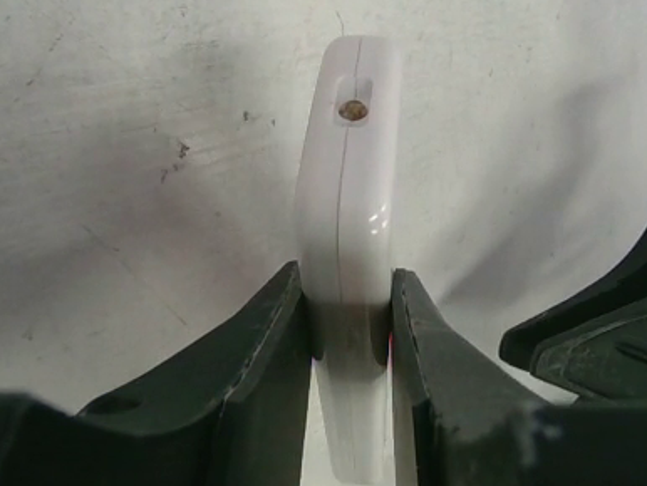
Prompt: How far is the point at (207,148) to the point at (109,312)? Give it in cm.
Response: About 5.1cm

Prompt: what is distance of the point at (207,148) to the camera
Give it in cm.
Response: About 18.7cm

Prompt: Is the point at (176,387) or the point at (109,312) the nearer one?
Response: The point at (176,387)

